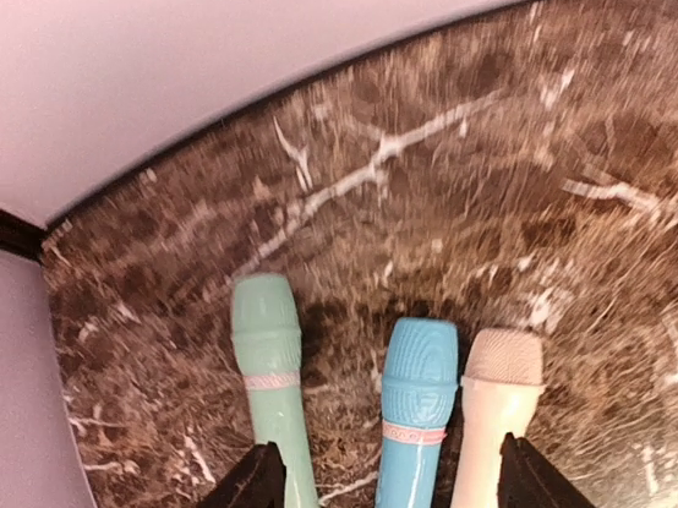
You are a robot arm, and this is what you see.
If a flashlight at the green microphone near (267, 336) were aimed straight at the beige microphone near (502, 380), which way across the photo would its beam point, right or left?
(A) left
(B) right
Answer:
(B)
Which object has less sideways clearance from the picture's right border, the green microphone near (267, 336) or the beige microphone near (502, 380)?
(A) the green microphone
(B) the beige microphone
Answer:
(B)
